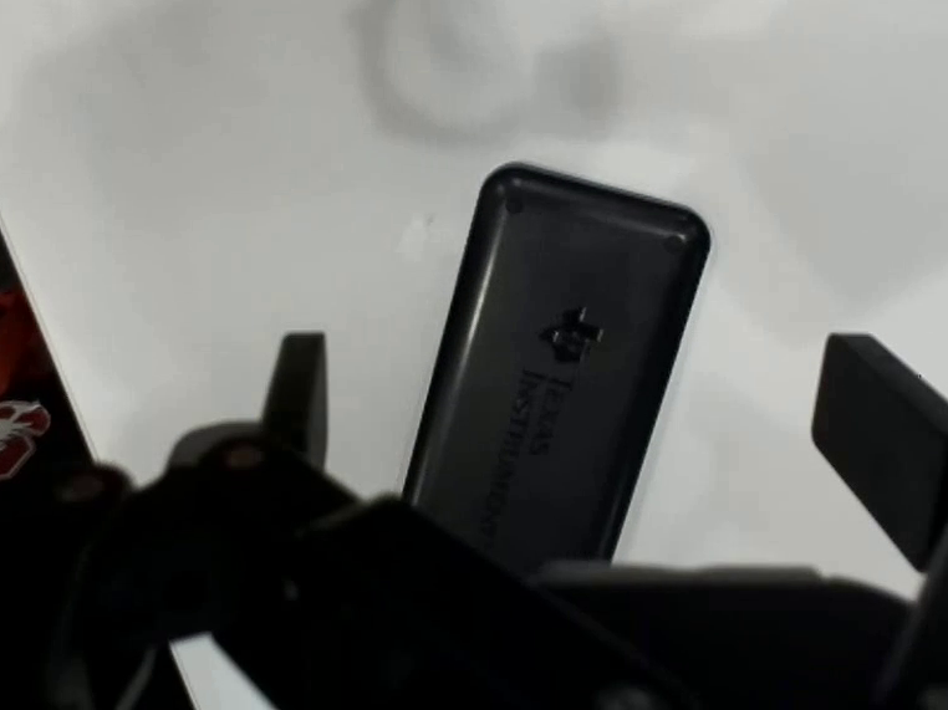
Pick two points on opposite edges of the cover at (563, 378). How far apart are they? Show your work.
True span ≈ 8.5 cm
Endpoints: (440, 345), (661, 405)
Span in the image = √((661 − 440)² + (405 − 345)²) = 229 px
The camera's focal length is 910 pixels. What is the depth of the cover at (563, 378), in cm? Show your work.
Depth = focal length × true span ÷ span in the image = 910 × 8.5 ÷ 229 = 33.8 cm
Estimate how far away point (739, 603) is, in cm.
9.1
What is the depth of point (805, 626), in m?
0.09
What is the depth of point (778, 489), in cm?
34.9
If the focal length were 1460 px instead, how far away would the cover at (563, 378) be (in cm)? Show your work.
Depth = focal length × true span ÷ span in the image = 1460 × 8.5 ÷ 229 = 54.2 cm
